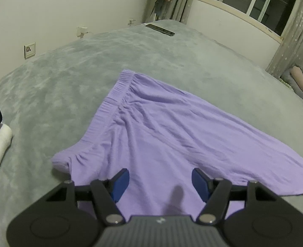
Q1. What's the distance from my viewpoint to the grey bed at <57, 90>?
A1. 22.4 centimeters.

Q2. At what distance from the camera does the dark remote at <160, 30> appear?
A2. 76.8 centimeters.

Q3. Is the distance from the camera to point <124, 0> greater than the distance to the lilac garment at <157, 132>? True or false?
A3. True.

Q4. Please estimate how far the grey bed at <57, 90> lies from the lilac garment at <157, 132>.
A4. 17.8 centimeters.

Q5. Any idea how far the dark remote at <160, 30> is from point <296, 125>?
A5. 82.3 centimeters.

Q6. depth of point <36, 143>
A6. 15.4 centimeters.

